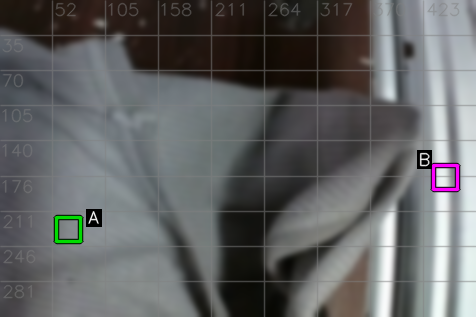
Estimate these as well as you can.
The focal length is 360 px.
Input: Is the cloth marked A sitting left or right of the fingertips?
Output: Left
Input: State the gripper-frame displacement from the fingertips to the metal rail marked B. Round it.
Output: Right: 7 centimeters / up: 0 centimeters / forward: 6 centimeters
